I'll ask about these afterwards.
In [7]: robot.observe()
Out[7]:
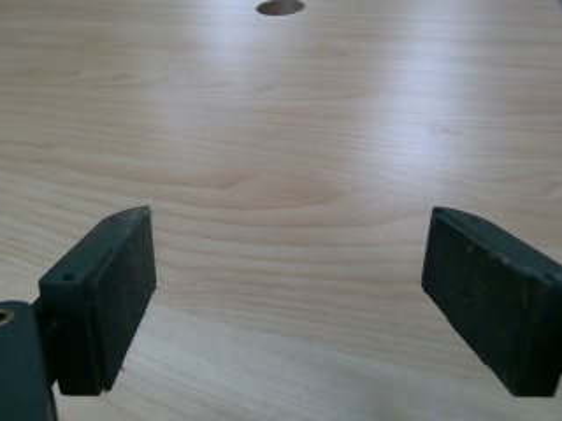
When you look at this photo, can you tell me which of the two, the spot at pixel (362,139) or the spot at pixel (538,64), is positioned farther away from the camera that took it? The spot at pixel (538,64).
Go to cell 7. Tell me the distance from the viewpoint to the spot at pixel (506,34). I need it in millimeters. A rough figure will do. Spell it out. Three hundred fourteen millimetres.
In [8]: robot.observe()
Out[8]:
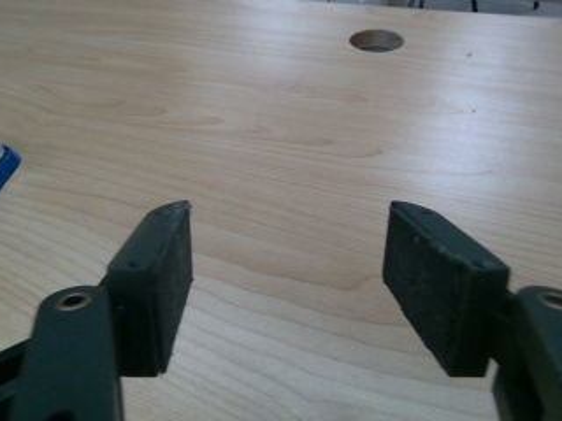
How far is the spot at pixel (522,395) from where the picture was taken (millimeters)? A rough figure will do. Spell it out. Sixty-five millimetres.
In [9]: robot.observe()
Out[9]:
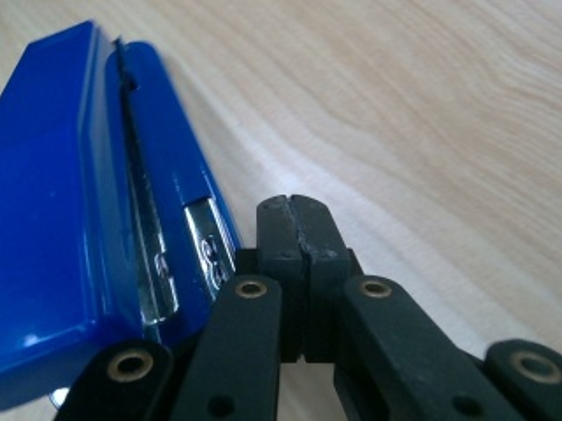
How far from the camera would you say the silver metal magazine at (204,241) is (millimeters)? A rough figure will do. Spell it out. Ninety-two millimetres.
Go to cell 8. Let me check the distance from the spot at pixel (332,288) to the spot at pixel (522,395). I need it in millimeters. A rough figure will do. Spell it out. One hundred twenty-two millimetres.
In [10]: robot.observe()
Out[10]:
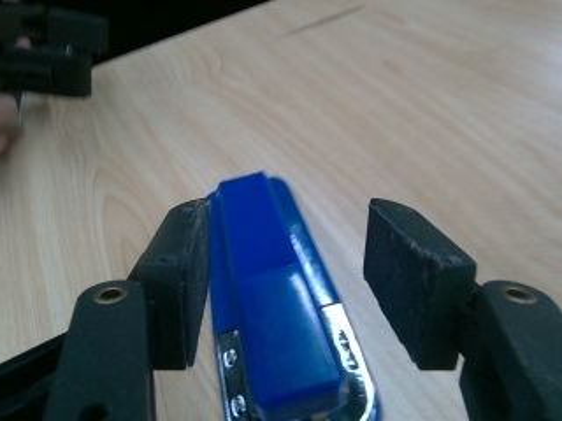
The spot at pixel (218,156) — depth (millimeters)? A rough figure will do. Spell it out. Two hundred forty-five millimetres.
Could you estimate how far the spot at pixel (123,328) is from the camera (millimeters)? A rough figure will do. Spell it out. Fifty-eight millimetres.
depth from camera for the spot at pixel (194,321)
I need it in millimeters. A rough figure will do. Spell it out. Seventy-seven millimetres.
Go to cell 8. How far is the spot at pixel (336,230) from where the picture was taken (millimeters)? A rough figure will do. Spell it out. Two hundred ten millimetres.
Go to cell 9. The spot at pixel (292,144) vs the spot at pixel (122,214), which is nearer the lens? The spot at pixel (122,214).
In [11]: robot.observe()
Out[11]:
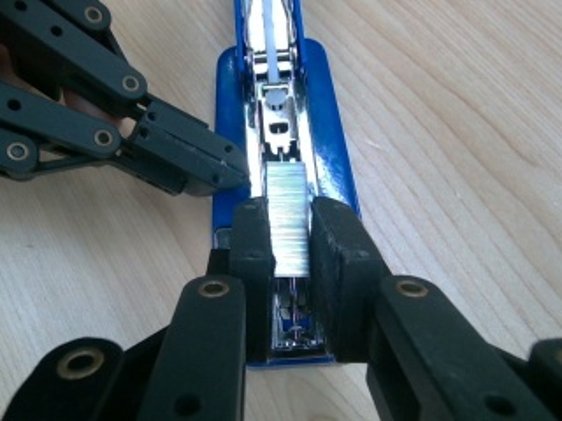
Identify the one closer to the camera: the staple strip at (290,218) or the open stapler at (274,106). The staple strip.
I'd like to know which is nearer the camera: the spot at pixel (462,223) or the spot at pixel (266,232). The spot at pixel (266,232).
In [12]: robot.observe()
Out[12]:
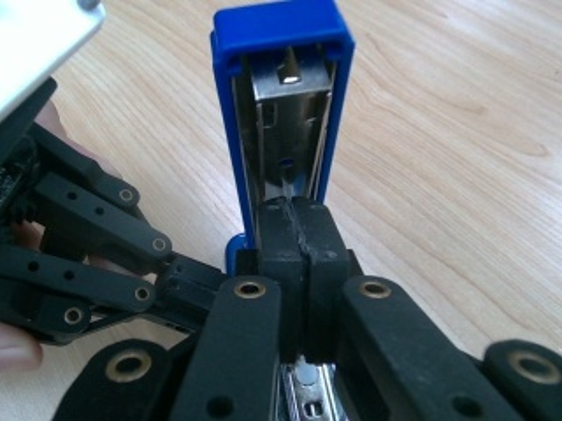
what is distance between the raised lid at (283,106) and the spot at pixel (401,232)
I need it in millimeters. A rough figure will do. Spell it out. One hundred forty-three millimetres.
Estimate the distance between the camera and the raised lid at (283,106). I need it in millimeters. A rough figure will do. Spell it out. Seventy-two millimetres.
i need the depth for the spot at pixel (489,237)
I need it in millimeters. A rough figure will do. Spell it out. One hundred ninety-seven millimetres.
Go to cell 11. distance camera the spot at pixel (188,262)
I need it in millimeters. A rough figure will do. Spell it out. One hundred fifty-one millimetres.
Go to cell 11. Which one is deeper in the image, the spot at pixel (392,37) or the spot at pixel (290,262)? The spot at pixel (392,37).
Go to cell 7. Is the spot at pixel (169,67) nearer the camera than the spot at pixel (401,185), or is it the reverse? The spot at pixel (401,185).
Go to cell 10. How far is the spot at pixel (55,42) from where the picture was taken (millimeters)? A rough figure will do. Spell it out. Two hundred sixty-nine millimetres.
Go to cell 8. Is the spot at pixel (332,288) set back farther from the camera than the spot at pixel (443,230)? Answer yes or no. Yes.
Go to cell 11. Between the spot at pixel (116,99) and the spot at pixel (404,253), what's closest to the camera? The spot at pixel (116,99).
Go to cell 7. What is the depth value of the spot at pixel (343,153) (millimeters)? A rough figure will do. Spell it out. Two hundred eighteen millimetres.
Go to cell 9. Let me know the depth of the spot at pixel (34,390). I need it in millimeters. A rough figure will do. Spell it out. Sixty-seven millimetres.
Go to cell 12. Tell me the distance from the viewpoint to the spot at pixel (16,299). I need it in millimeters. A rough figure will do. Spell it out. Ninety-nine millimetres.
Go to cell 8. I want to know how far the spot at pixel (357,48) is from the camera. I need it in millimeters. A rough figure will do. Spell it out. Three hundred fifty-five millimetres.
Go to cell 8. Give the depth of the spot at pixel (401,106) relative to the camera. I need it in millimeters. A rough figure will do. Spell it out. Two hundred eighty-eight millimetres.
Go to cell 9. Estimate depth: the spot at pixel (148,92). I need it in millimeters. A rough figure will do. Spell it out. One hundred thirty-three millimetres.
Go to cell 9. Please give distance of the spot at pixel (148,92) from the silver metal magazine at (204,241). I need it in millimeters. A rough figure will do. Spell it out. Seventy-one millimetres.
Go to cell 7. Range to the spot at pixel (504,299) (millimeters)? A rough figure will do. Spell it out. Seventy-three millimetres.
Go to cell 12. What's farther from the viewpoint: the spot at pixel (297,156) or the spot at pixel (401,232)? The spot at pixel (401,232).
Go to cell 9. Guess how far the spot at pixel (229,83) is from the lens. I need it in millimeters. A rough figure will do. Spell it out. One hundred forty-seven millimetres.
